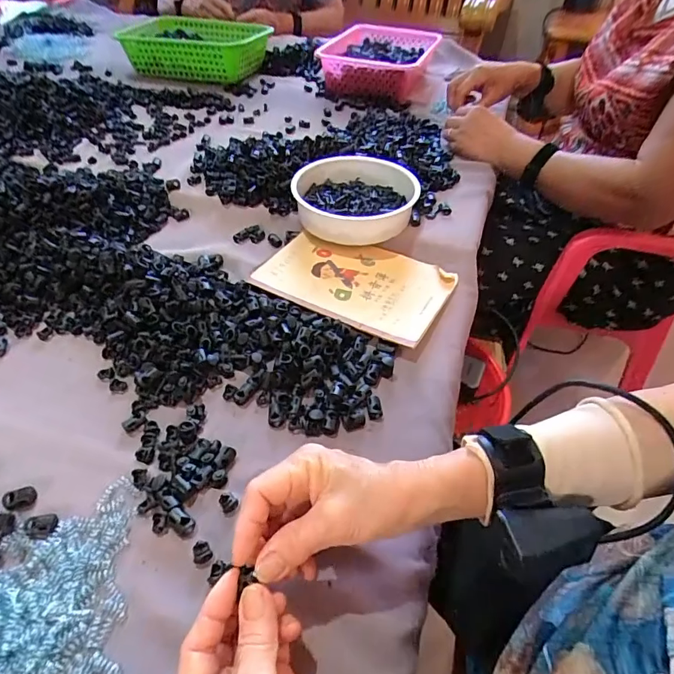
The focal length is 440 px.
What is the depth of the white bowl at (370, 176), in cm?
59.7
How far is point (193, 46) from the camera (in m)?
0.936
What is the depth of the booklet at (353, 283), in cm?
52.3
